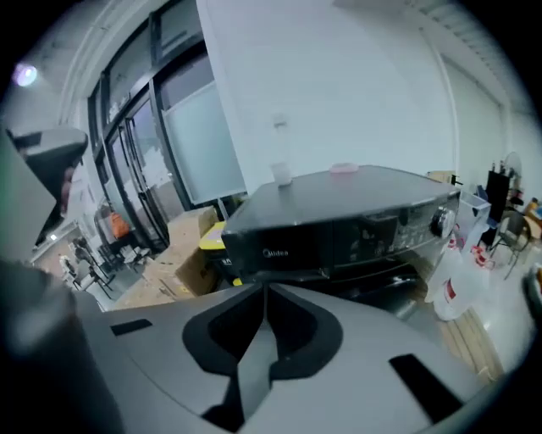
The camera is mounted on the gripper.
What's the range from the camera to the point at [352, 121] in cm? A rough figure will do. Don't use digits.
sixty-five centimetres
What is the range offset of the point at [351, 144] behind the point at [333, 275] in cm? A rough figure will do. Don't use digits.
fifty-two centimetres
Point to the washing machine.
[339, 224]
